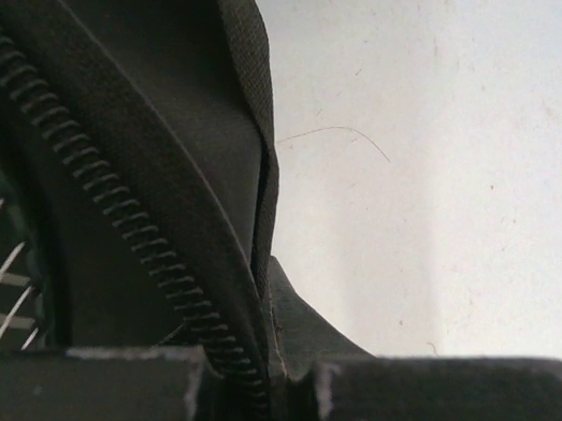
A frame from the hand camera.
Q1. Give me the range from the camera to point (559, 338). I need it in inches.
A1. 15.4 inches.

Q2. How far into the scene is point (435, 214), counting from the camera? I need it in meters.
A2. 0.315 meters.

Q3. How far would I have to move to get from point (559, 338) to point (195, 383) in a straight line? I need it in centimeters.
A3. 43.9 centimeters.

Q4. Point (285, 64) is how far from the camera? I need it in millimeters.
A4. 255 millimeters.

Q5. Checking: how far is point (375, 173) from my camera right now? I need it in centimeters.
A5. 29.0 centimeters.

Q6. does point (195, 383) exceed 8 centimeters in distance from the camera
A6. No.

